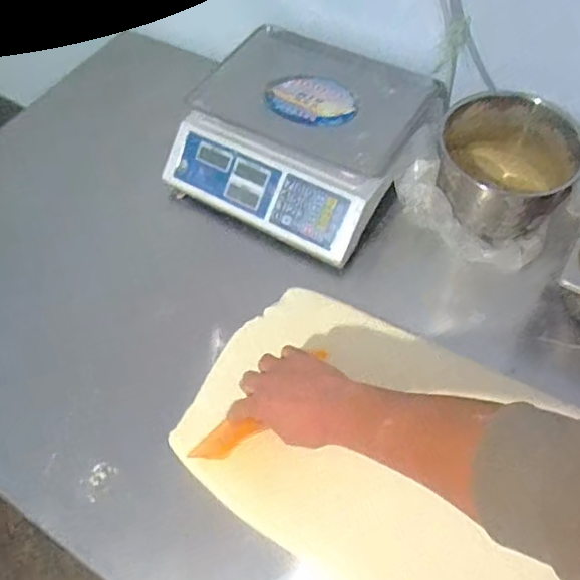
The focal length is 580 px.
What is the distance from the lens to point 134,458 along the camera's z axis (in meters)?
0.725

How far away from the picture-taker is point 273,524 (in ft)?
2.196

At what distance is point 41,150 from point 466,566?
934 mm

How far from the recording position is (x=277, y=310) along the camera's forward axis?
0.803m

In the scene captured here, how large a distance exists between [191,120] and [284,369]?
0.481 meters

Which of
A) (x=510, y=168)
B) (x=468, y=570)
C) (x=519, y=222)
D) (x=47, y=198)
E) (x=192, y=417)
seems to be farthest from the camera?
(x=47, y=198)

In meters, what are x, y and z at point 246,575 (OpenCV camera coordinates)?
(-0.049, 0.322, 0.657)

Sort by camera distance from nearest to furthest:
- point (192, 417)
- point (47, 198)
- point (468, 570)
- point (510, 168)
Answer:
point (468, 570)
point (192, 417)
point (510, 168)
point (47, 198)

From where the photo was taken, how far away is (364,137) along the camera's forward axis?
849mm

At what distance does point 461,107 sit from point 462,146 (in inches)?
2.46

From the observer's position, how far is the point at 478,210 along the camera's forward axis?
32.49 inches

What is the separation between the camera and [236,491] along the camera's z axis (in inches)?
26.99

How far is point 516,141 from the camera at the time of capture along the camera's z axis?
0.890m

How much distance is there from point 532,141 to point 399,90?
0.714 feet

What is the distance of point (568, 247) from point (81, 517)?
71.4cm

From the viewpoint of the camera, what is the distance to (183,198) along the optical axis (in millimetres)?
952

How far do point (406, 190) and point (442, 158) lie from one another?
0.214ft

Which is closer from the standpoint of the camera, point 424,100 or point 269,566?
point 269,566

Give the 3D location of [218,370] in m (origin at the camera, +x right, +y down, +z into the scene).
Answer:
(-0.095, 0.107, 0.768)

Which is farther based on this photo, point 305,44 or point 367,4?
point 305,44

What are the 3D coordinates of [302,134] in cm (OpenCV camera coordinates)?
(1.9, -23.3, 87.4)

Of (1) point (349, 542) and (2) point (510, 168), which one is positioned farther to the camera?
(2) point (510, 168)

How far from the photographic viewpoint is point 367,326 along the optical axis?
77.7cm
